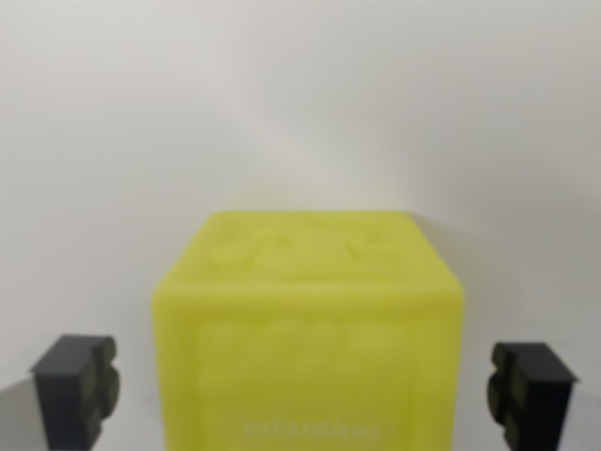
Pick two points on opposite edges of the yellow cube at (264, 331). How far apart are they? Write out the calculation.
Actual size ~ 5.5 cm
Edges: (155, 331), (460, 331)
Apparent size = 460 - 155 = 305 px
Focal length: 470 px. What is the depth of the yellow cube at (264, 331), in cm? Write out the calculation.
Distance = focal length * actual size / apparent size = 470 * 5.5 / 305 = 8.5 cm
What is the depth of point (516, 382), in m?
0.094
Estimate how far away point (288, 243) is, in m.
0.106
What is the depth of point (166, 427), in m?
0.090
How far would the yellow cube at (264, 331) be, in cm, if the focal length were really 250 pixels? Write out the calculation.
Distance = focal length * actual size / apparent size = 250 * 5.5 / 305 = 4.5 cm
